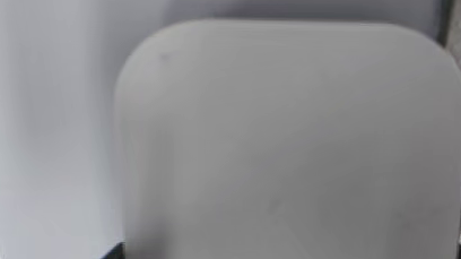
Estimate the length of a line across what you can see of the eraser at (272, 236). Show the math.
Real size ≈ 5.9 cm
Edge pixels: (125, 236), (457, 236)
Size in the image = 457 - 125 = 332 px
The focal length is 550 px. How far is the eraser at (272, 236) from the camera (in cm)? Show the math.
Distance from the camera = focal length * real size / size in the image = 550 * 5.9 / 332 = 9.8 cm
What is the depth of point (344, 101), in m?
0.092
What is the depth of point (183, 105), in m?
0.093
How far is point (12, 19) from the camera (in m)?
0.123
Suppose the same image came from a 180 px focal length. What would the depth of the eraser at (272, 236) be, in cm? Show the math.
Distance from the camera = focal length * real size / size in the image = 180 * 5.9 / 332 = 3.2 cm
